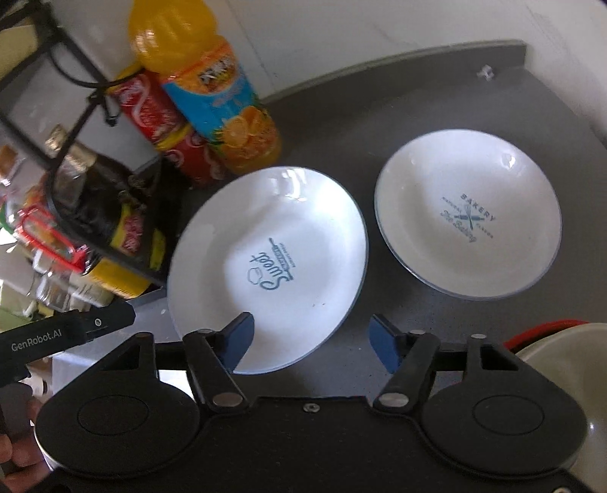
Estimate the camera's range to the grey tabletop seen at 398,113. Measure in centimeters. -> roughly 31.7 cm
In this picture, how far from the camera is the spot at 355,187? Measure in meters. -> roughly 0.286 m
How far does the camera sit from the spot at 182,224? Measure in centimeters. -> roughly 34.7 cm
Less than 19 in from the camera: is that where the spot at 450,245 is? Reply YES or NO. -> YES
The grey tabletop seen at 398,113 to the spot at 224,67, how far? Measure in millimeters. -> roughly 218 mm
